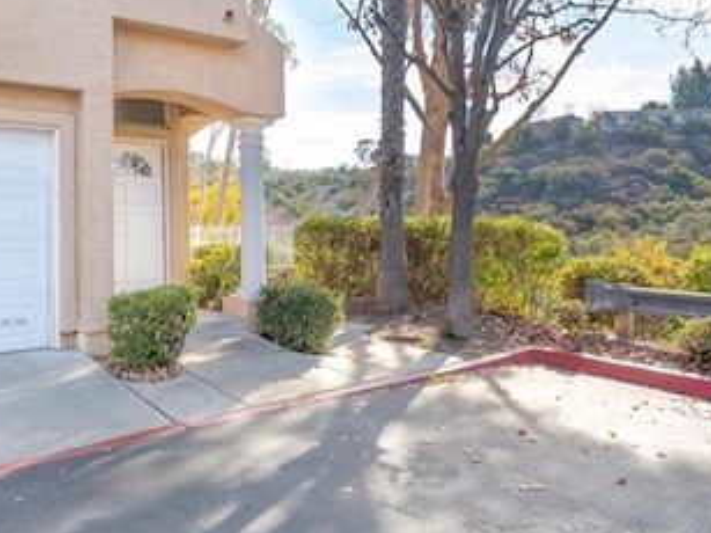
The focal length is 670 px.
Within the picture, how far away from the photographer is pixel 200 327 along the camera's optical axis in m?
8.73

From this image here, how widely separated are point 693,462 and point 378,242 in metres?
6.53

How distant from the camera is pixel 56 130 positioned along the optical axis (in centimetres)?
695

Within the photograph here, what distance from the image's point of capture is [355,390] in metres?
6.42

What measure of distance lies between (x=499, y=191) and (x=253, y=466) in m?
23.8

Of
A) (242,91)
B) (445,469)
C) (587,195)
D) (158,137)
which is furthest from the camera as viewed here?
(587,195)

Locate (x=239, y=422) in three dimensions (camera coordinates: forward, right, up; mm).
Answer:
(5460, -940, -1233)

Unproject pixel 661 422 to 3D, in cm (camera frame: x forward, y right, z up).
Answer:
(573, 250, -126)

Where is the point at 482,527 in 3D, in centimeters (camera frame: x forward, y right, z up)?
(383, 69, -141)

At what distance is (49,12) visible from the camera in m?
6.57

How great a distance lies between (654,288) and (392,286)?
352cm

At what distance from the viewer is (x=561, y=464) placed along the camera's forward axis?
477 centimetres

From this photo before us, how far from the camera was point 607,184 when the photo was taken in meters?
26.4

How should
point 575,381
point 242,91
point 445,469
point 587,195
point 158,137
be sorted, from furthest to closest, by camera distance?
point 587,195 > point 158,137 > point 242,91 > point 575,381 > point 445,469

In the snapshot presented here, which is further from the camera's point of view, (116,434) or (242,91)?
(242,91)

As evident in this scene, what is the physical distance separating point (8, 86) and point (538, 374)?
622 centimetres

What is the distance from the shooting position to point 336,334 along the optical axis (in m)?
8.86

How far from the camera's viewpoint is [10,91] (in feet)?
21.7

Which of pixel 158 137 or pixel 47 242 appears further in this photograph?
pixel 158 137

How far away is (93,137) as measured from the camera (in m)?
6.96

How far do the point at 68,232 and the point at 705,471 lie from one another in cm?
616

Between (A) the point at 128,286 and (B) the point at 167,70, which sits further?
(A) the point at 128,286

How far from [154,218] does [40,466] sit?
6385 mm
